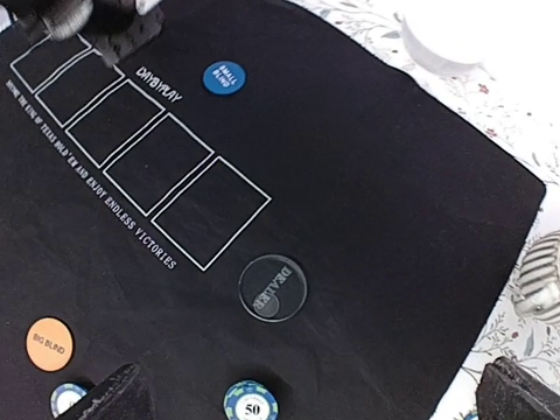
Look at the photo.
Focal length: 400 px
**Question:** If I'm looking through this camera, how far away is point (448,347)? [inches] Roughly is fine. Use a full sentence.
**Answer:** The distance between the lens and point (448,347) is 13 in.

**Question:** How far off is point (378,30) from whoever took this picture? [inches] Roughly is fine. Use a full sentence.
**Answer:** Relative to the camera, point (378,30) sits at a depth of 20 in.

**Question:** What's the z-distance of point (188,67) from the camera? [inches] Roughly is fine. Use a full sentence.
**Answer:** From the viewpoint of this photo, point (188,67) is 17 in away.

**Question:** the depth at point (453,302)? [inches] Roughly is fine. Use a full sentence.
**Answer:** The z-distance from the camera to point (453,302) is 14 in.

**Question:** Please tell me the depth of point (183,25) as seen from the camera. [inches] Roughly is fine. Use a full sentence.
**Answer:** The estimated depth of point (183,25) from the camera is 18 in.

